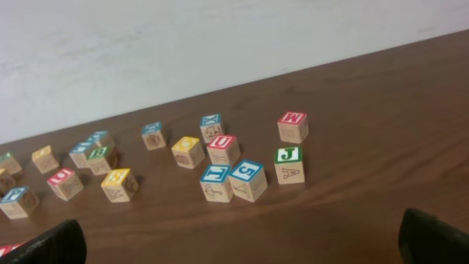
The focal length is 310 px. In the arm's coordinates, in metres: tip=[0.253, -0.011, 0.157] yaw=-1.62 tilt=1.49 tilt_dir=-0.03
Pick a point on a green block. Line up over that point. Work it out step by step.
Green block: pixel (287, 154)
Going straight down, the gripper lands: below the image
Error right in the image ≈ 0.028 m
Error up in the image ≈ 0.228 m
Image right, in the arm's axes = (cos(yaw), sin(yaw)) = (cos(-1.62), sin(-1.62)) = (-0.049, -0.999)
Image up, in the arm's axes = (-sin(yaw), cos(yaw)) = (0.999, -0.049)
Move = error right × image right + error up × image up = 0.028 × (-0.049, -0.999) + 0.228 × (0.999, -0.049) = (0.226, -0.039) m
New position = tip + move = (0.253, -0.011) + (0.226, -0.039) = (0.479, -0.050) m
Length of the move = √(0.226² + (-0.039)²) = 0.229 m
Lined up before the move (within 0.02 m)? 0.229 ≥ 0.02, so no
